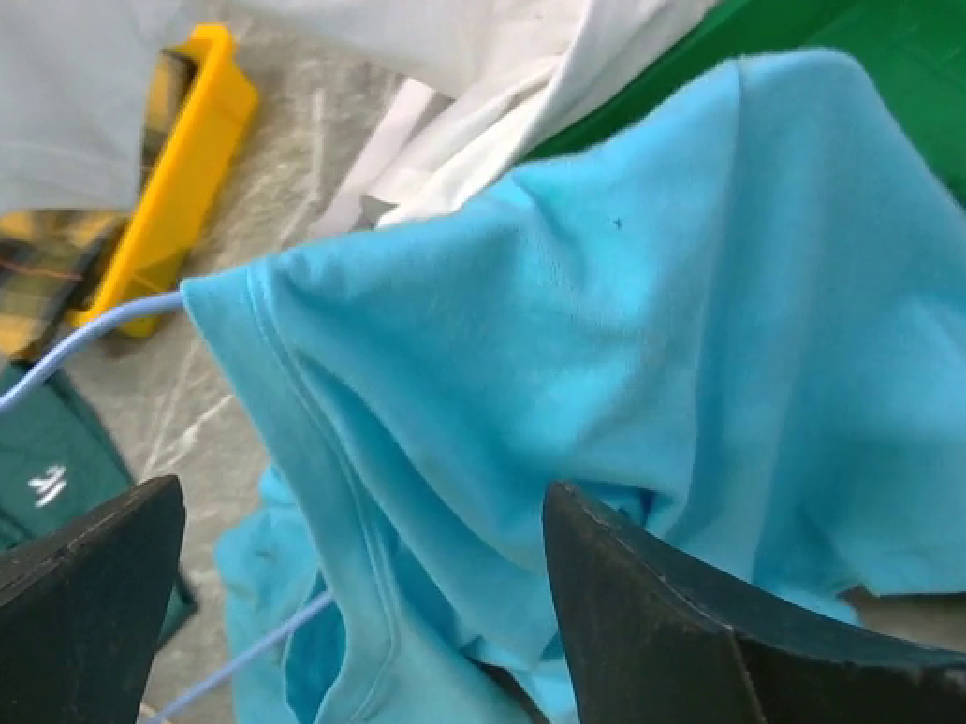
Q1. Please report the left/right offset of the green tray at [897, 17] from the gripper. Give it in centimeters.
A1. 26.6 centimeters to the right

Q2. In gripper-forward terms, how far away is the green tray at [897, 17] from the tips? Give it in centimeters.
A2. 31.5 centimeters

